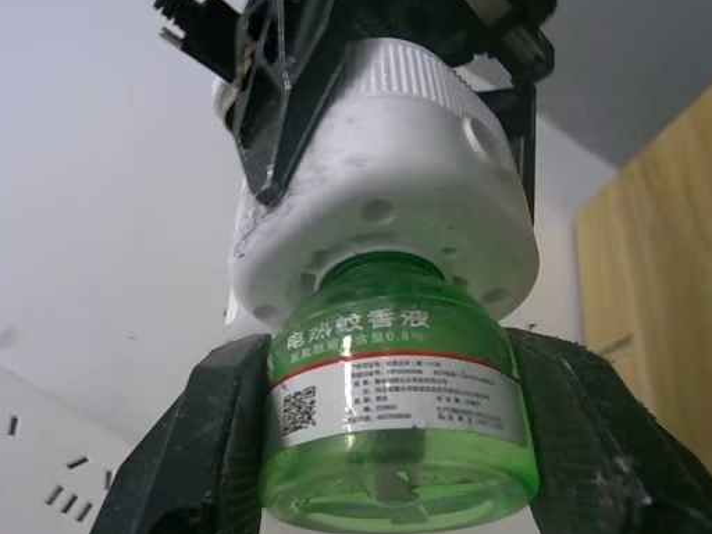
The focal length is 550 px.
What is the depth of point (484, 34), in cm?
13.3
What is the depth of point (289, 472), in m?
0.07
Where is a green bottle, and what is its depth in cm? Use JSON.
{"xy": [398, 431], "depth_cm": 6.8}
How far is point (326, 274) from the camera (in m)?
0.10
